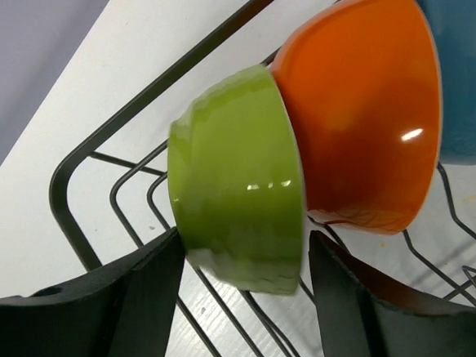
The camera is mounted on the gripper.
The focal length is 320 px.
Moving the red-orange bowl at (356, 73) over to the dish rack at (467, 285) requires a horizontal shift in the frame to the right.
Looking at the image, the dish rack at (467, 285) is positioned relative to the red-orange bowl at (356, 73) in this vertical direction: down.
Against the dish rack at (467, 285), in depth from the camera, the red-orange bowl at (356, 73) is closer.
